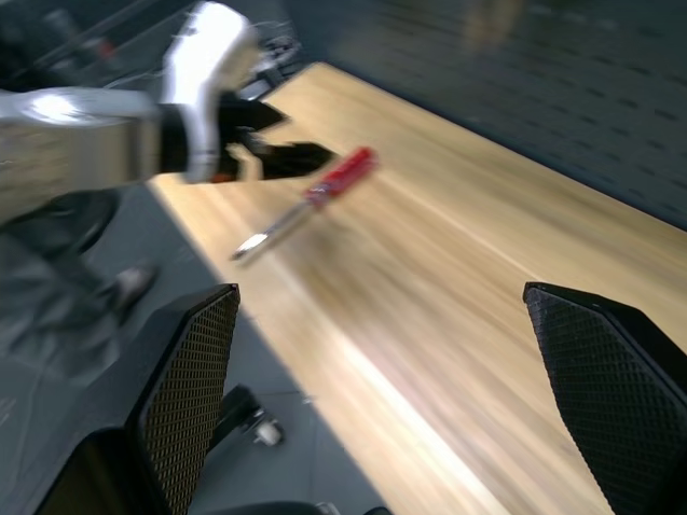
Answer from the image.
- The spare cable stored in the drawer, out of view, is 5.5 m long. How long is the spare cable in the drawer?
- 5.5 m
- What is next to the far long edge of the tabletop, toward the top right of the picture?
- A dark panel with rows of small slots
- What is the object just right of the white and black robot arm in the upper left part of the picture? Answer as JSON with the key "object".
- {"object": "screwdriver"}
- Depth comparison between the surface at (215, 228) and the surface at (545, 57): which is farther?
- the surface at (215, 228)
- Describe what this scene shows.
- A white and black robot arm reaches in from the left, with its gripper at a screwdriver with a red handle, over a light wooden tabletop. Two dark, textured gripper fingers frame the view at the lower left and right. The floor is grey, and a dark slotted panel stands behind the table.
